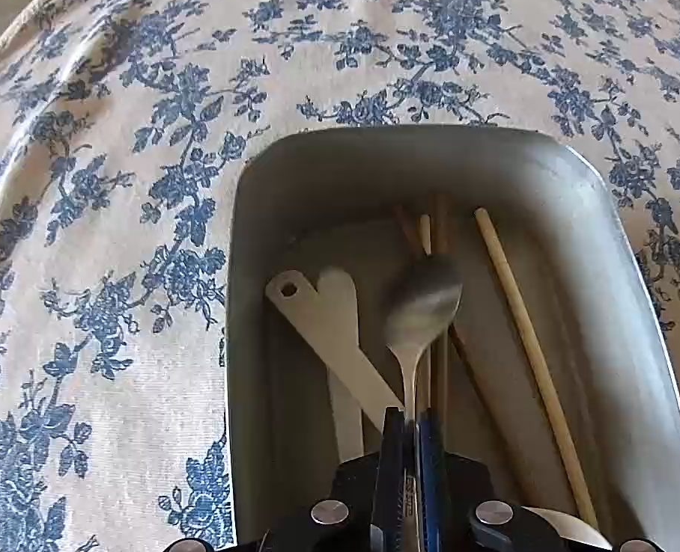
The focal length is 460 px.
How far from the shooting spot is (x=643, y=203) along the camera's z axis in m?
0.203

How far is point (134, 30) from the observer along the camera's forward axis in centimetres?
29.3

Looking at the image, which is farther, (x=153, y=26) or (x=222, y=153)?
(x=153, y=26)

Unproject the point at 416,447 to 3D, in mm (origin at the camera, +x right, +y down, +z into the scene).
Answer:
(18, 41, 104)

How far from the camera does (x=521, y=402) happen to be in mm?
153

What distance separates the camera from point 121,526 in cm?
13.6

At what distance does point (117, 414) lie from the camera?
0.158 meters

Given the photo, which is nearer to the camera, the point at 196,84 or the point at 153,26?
the point at 196,84

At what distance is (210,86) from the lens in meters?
0.248

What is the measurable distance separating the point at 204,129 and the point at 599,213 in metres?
0.193

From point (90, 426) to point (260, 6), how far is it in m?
0.294

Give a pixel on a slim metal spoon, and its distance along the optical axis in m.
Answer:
[422, 301], 0.154 m

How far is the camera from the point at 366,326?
6.67 inches

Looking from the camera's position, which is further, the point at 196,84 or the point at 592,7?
the point at 592,7

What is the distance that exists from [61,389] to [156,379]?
47 millimetres

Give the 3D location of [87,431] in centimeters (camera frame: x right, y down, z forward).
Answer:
(-10.1, 5.8, 15.4)

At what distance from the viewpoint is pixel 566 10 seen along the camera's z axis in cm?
31.1

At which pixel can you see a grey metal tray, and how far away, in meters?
[606, 298], 0.137 meters

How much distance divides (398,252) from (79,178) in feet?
0.575

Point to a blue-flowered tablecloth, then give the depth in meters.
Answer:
(117, 218), 0.203 meters
